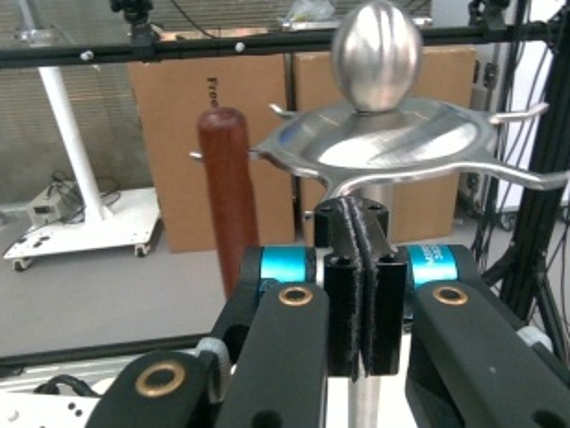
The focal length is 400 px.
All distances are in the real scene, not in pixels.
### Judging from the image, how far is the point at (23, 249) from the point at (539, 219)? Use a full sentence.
The point at (23, 249) and the point at (539, 219) sit about 215.7cm from each other.

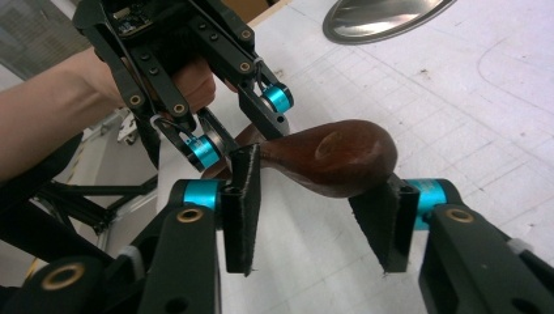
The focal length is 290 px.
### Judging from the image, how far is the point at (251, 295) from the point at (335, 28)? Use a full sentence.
The point at (251, 295) and the point at (335, 28) sit about 28.1cm from each other.

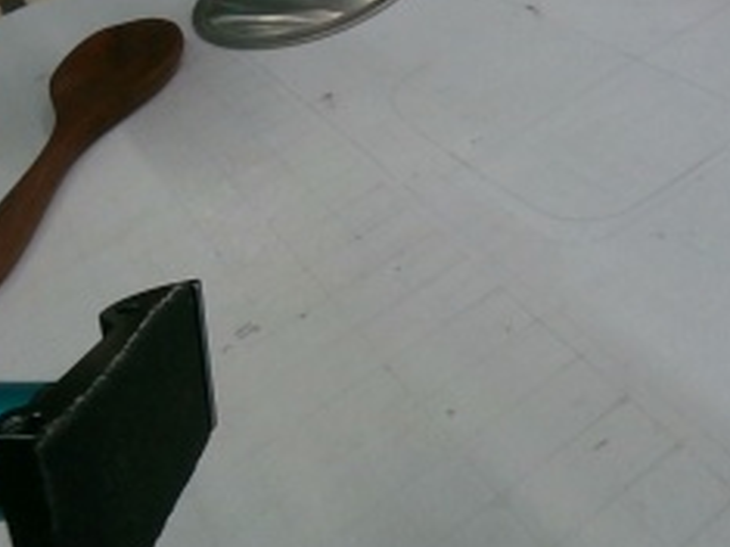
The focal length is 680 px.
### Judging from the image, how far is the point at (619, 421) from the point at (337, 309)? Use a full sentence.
The point at (619, 421) and the point at (337, 309) sit about 10.3cm from each other.

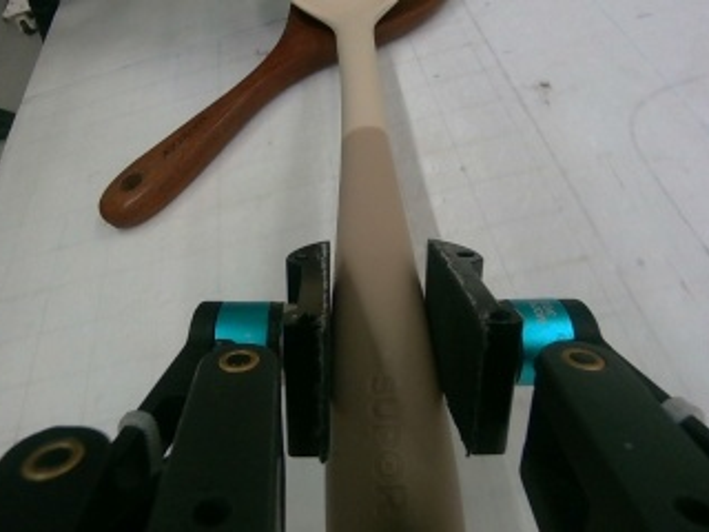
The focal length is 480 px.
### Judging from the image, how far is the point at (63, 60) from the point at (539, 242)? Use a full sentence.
The point at (63, 60) and the point at (539, 242) sit about 29.0cm from each other.

